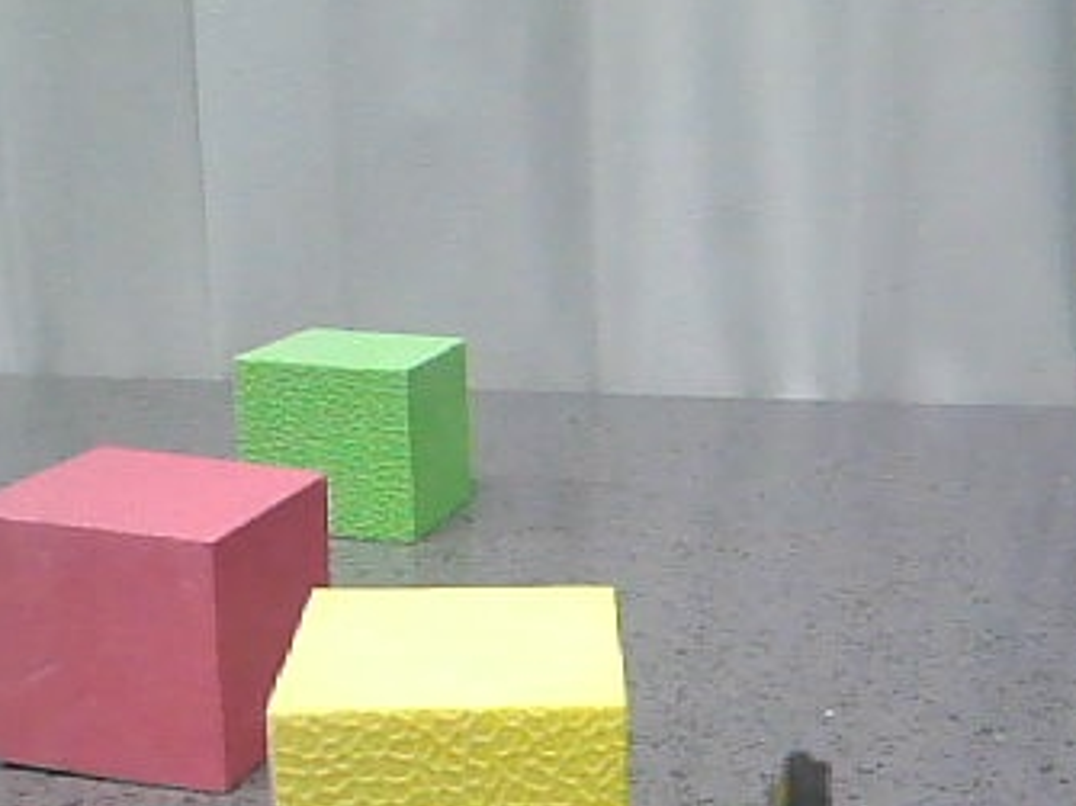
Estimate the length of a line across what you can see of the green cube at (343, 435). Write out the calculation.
Physical size: about 8.2 cm
Endpoints: (239, 435), (470, 435)
Apparent size = 470 - 239 = 231 px
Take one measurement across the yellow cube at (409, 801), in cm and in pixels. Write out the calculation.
Physical size: about 5.9 cm
Endpoints: (277, 801), (627, 801)
Apparent size = 627 - 277 = 350 px
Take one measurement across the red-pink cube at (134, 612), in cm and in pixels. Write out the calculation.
Physical size: about 8.3 cm
Endpoints: (114, 778), (155, 450)
Apparent size = sqrt((155 - 114)^2 + (778 - 450)^2) = 331 px
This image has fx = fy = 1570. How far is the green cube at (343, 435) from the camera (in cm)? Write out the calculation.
Distance = focal length * physical size / apparent size = 1570 * 8.2 / 231 = 55.7 cm
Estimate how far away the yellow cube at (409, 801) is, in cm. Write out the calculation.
Distance = focal length * physical size / apparent size = 1570 * 5.9 / 350 = 26.5 cm
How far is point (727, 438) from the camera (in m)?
0.71
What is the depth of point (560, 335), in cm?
77.3
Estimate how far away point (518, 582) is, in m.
0.51
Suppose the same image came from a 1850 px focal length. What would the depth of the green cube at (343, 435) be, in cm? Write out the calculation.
Distance = focal length * physical size / apparent size = 1850 * 8.2 / 231 = 65.7 cm
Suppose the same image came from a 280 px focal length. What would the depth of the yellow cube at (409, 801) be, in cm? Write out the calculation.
Distance = focal length * physical size / apparent size = 280 * 5.9 / 350 = 4.7 cm
